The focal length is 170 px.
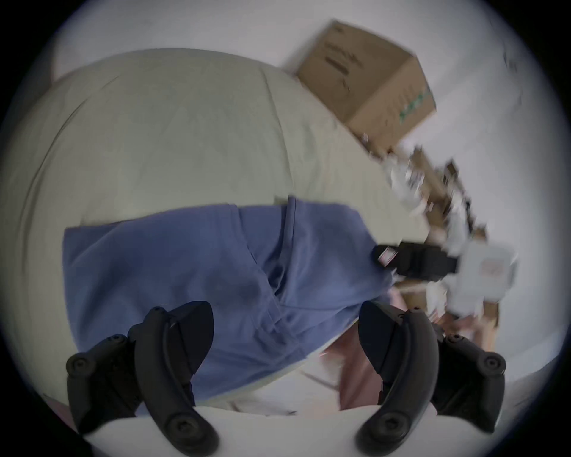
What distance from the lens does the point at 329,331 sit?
0.199m

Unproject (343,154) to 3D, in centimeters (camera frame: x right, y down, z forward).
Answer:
(16.9, -21.9, 44.8)

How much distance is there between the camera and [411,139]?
1.289 m

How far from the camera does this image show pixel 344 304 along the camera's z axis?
204 mm

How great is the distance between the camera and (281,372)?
5.81 inches

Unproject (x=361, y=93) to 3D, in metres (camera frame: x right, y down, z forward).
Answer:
(0.327, -0.586, 0.525)

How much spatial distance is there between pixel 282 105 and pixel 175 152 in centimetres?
35.7

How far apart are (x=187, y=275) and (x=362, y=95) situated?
0.843m

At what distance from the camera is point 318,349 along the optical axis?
181 mm

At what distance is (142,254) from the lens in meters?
0.121

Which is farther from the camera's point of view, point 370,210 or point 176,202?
point 370,210

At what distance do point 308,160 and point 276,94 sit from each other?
309mm

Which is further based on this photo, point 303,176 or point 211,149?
point 303,176

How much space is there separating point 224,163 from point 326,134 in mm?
367

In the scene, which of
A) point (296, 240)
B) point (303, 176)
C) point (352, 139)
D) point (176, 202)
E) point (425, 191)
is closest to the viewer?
point (176, 202)

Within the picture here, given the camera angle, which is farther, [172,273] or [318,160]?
[318,160]

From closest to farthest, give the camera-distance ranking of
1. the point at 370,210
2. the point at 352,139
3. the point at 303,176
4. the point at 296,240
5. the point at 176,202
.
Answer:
the point at 176,202 → the point at 296,240 → the point at 303,176 → the point at 370,210 → the point at 352,139

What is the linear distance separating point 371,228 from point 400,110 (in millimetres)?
729

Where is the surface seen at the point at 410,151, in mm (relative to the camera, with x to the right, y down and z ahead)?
(1304, -813, 1328)

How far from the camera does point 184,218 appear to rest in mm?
158

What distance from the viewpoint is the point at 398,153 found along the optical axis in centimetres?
98.4

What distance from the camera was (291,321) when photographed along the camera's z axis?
173 mm

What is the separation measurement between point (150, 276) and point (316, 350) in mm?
207
